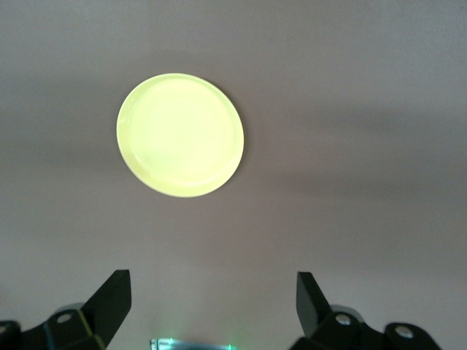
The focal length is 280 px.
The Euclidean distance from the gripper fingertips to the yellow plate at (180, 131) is 296 mm.
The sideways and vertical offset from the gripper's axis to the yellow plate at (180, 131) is 68 mm left and 96 mm up.
